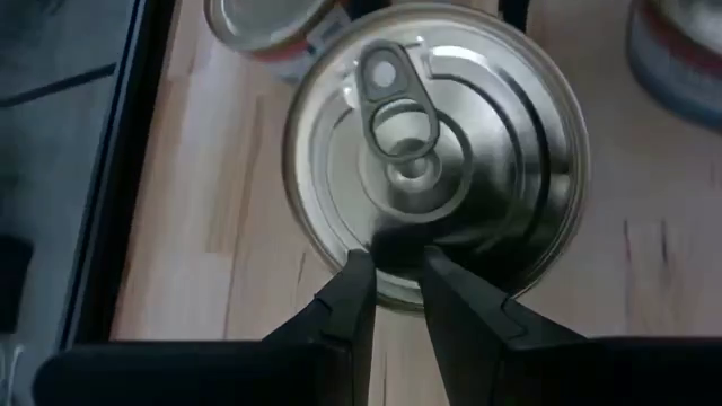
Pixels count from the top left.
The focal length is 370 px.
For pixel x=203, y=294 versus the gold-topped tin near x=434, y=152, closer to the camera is the gold-topped tin near x=434, y=152.
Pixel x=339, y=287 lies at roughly 7.9cm from the camera.
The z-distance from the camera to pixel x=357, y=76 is 11.7cm.
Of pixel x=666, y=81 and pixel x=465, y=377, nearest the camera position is pixel x=465, y=377.
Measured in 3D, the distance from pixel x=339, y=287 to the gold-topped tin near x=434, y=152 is 5.4cm.
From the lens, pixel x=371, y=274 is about 8.7cm away.
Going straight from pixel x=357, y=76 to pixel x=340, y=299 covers 7.4cm.
